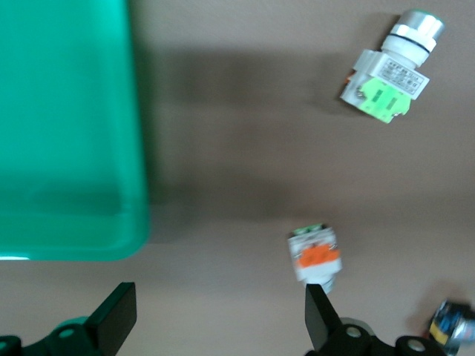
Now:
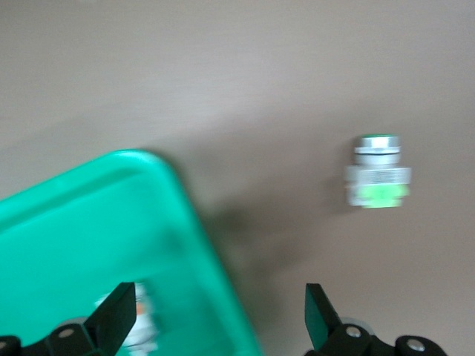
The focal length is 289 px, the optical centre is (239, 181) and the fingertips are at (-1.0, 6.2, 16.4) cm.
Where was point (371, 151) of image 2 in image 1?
[411, 36]
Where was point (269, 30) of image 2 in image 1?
out of view
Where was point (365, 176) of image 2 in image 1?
[387, 66]
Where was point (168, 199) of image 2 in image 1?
out of view
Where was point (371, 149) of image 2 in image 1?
[413, 33]
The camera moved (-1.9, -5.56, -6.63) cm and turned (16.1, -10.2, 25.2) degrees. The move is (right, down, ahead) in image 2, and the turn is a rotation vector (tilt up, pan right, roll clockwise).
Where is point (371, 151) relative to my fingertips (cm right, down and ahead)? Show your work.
In image 1: (411, 36)
Lens distortion: small
Corrected for the turn = (411, 36) rotated by (-16.1, 10.2, -25.2) degrees = (396, 50)
Parallax in y = 50 − 151 = -101 px
Pixels from centre = 50 − 181 = -131 px
Depth = (focal length × move down − pixels from centre × move ahead) / parallax = (289 × (-5.56) − (-131) × (-6.63)) / (-101) = (-1606.84 − 868.53) / (-101) = -2475.37 / (-101) = 24.5 cm
Right of the camera = (x − centre x) × depth / focal length = (371 − 239) × 24.5 / 289 = 11.2 cm
Down from the camera = (y − centre y) × depth / focal length = (151 − 181) × 24.5 / 289 = -2.5 cm
Offset = (right, down, depth) − fingertips = (11.2, -2.5, 24.5) − (-1.0, 6.2, 16.4) = (12.2, -8.7, 8.1) cm
If I closed now, would that point be between the fingertips? no
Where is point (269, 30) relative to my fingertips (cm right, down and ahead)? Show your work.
In image 1: out of view, so can't triangulate
Depth ≈ 23.7 cm
Right of the camera = (x − centre x) × depth / focal length = (269 − 239) × 23.7 / 289 = 2.5 cm
Down from the camera = (y − centre y) × depth / focal length = (30 − 181) × 23.7 / 289 = -12.4 cm
Offset = (right, down, depth) − fingertips = (2.5, -12.4, 23.7) − (-1.0, 6.2, 16.4) = (3.5, -18.6, 7.3) cm
If I closed now, would that point be between the fingertips? no
